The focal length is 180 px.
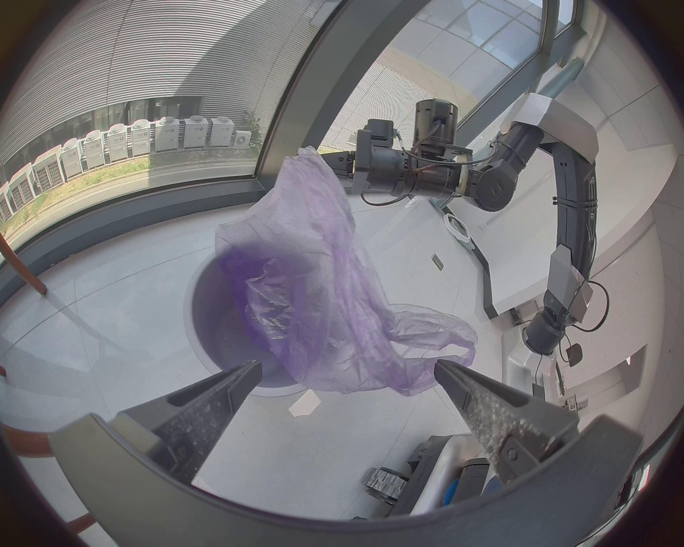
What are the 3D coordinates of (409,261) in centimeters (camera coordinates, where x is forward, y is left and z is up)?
(101.0, -37.2, 6.4)

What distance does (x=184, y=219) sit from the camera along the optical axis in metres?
0.43

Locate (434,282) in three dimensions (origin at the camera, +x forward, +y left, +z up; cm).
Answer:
(106.7, -55.7, -5.9)

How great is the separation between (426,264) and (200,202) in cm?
119.5

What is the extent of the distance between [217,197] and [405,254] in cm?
93.7

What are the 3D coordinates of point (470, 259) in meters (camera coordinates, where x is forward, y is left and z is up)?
(1.953, -1.517, 0.162)

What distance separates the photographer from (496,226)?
2.04 m

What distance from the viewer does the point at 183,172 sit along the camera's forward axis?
1.302 feet

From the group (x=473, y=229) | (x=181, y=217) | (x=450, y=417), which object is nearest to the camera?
(x=181, y=217)

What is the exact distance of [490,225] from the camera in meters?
2.09

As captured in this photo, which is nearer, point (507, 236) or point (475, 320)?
point (475, 320)

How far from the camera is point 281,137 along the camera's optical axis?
45.8cm

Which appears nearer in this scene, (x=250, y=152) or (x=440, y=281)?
(x=250, y=152)

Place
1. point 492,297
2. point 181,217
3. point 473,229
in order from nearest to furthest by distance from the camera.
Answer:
point 181,217 < point 492,297 < point 473,229

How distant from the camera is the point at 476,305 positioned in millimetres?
1365

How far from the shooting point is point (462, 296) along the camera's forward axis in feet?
4.07

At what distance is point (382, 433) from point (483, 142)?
8.859 feet

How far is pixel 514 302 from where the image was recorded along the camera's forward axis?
4.149 ft

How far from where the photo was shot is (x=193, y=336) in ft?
0.53

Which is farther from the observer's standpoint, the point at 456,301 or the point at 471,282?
the point at 471,282

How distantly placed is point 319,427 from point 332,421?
0.121ft

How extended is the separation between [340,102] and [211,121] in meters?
0.34

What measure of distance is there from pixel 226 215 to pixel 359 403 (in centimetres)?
69.3
